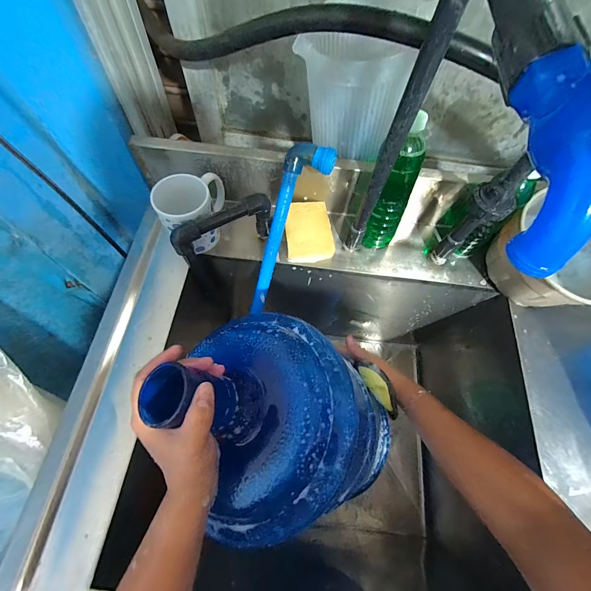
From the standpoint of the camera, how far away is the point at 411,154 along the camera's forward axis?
1.209 feet

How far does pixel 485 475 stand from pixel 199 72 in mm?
695

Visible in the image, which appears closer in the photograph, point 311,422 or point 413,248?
point 311,422

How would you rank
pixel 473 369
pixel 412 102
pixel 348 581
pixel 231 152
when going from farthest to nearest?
pixel 473 369, pixel 348 581, pixel 231 152, pixel 412 102

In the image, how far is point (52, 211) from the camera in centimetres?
52.0

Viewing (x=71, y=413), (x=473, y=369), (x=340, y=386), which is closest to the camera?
(x=340, y=386)

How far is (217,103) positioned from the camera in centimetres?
52.1

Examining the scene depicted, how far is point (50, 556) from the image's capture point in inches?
12.56

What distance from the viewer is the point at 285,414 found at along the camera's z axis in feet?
0.973

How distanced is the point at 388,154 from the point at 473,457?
14.77 inches

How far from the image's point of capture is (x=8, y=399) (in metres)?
0.408

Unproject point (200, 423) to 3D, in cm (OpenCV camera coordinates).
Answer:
(-7.7, 10.4, 23.9)

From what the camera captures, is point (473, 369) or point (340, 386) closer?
point (340, 386)

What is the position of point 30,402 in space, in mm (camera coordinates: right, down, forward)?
(-376, 152, 419)

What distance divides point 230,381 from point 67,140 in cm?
50.5

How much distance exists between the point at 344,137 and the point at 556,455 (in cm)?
51.6

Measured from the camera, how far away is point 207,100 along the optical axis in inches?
20.25

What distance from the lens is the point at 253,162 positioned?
453mm

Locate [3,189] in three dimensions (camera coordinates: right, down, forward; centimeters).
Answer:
(-42.7, -15.5, 43.1)

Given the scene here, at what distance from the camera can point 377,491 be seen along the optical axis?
663 mm

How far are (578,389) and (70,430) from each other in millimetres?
686

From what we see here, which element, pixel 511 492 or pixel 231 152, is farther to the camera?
pixel 231 152

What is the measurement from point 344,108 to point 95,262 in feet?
1.924
